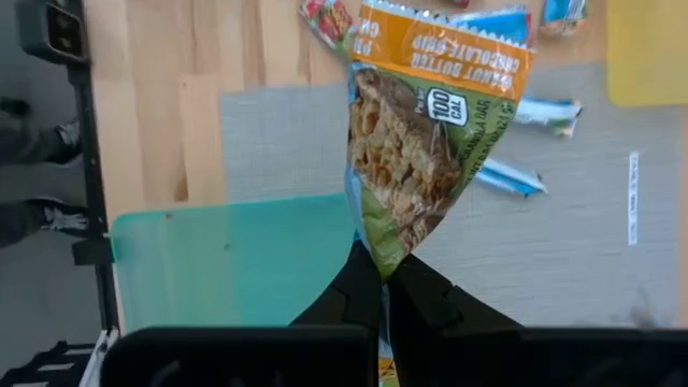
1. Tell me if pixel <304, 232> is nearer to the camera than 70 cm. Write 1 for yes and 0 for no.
1
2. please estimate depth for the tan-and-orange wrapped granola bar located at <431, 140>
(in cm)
8.0 cm
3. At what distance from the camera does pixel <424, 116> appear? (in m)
0.079 m
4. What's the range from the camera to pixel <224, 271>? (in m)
0.381 m
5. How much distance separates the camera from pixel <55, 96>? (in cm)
118.5 cm
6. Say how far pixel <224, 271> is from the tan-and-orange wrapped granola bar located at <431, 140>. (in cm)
35.0 cm
